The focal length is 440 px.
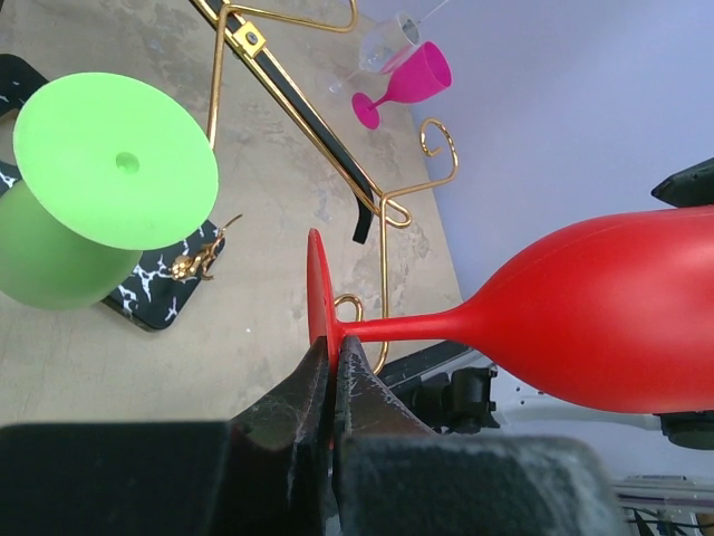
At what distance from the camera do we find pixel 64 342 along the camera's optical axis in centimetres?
38.2

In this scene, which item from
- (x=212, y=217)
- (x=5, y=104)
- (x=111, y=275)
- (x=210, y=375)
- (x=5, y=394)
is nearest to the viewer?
(x=111, y=275)

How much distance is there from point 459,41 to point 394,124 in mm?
241

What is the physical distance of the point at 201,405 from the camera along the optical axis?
46.0cm

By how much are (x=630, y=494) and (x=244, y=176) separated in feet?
2.582

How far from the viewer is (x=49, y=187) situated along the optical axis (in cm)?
15.3

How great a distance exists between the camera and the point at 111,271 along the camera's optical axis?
253mm

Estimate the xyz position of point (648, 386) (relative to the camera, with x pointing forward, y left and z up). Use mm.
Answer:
(144, -96, -39)

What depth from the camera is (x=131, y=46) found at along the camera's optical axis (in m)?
0.502

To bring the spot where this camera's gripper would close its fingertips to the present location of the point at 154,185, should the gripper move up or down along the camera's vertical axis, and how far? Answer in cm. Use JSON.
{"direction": "up", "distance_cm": 6.1}

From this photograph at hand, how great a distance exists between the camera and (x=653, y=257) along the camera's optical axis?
0.473ft

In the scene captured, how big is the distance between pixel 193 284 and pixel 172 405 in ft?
0.416

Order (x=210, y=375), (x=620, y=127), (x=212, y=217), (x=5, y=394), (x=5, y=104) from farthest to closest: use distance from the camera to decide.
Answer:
(x=620, y=127) > (x=212, y=217) > (x=210, y=375) > (x=5, y=104) > (x=5, y=394)

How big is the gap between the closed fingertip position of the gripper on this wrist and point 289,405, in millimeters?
62

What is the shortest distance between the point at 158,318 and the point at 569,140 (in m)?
0.745

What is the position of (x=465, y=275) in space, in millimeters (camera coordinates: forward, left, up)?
(942, -224, -8)

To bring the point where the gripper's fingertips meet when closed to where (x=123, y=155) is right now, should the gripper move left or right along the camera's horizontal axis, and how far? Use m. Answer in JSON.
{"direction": "left", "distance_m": 0.090}

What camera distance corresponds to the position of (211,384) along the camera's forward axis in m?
0.473

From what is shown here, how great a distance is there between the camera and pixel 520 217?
2.821 feet

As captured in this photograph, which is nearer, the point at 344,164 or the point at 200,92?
the point at 344,164

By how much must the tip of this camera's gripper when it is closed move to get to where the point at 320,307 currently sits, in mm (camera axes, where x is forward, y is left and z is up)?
(-4, 6, 13)

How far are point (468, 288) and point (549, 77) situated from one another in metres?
0.440

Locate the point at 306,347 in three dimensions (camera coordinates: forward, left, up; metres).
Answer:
(0.582, 0.076, -0.102)

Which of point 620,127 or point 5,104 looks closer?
point 5,104

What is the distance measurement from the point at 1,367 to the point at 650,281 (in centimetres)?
44.5

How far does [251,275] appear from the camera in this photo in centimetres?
54.7

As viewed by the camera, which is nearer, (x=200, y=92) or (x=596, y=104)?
(x=200, y=92)
